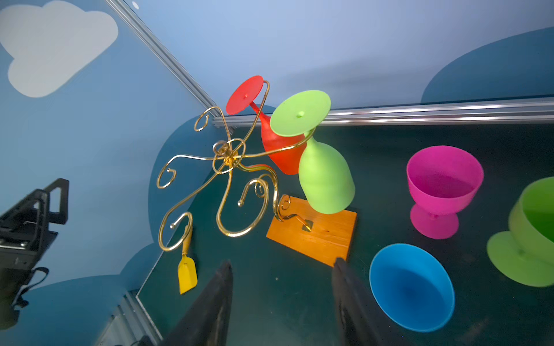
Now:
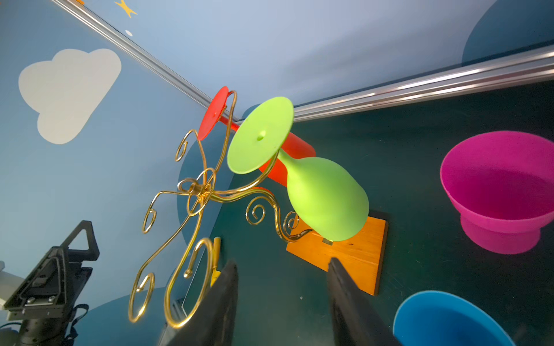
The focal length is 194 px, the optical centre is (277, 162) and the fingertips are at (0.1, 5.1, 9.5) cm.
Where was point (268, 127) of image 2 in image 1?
[306, 109]
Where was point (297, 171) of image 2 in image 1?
[314, 149]
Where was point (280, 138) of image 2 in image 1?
[319, 117]
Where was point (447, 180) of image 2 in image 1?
[411, 173]
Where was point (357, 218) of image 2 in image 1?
[347, 196]
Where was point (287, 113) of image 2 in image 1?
[325, 102]
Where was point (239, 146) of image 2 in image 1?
[280, 119]
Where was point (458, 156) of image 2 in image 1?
[420, 158]
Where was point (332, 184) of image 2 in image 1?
[336, 163]
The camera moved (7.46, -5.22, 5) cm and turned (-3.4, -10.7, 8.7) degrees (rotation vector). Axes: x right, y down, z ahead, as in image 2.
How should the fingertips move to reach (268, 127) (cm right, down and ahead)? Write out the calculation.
Match in image 1: (306, 109)
Lens distortion: small
Without the rotation = (306, 109) rotated by (3.4, 10.7, -8.7) degrees = (335, 87)
Disparity in x = 335 − 268 = 67 px
Pixels from centre = 335 − 277 = 58 px
Depth = (focal length × move right − pixels from centre × move ahead) ÷ disparity = (194 × 7.46 − 58 × 5) ÷ 67 = (1447.24 − 290) ÷ 67 = 1157.24 ÷ 67 = 17.3 cm
Right of the camera ≈ -0.8 cm
Down from the camera ≈ -2.9 cm
Offset = (right, down, depth) − fingertips = (-0.8, -2.9, 17.3) − (0.1, 5.1, 9.5) = (-0.9, -8.0, 7.8) cm
Is that point where the fingertips would close? no
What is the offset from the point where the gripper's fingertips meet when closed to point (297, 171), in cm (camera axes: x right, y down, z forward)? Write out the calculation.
Match in image 1: (314, 149)
Lens distortion: small
Without the rotation = (314, 149) rotated by (3.4, 10.7, -8.7) degrees = (350, 128)
Disparity in x = 350 − 297 = 53 px
Pixels from centre = 350 − 277 = 73 px
Depth = (focal length × move right − pixels from centre × move ahead) ÷ disparity = (194 × 7.46 − 73 × 5) ÷ 53 = (1447.24 − 365) ÷ 53 = 1082.24 ÷ 53 = 20.4 cm
Right of the camera = (x − centre x) × depth ÷ focal length = (297 − 277) × 20.4 ÷ 194 = 2.1 cm
Down from the camera = (y − centre y) × depth ÷ focal length = (171 − 162) × 20.4 ÷ 194 = 0.9 cm
Offset = (right, down, depth) − fingertips = (2.1, 0.9, 20.4) − (0.1, 5.1, 9.5) = (2.0, -4.2, 10.9) cm
Is that point where the fingertips would close? no
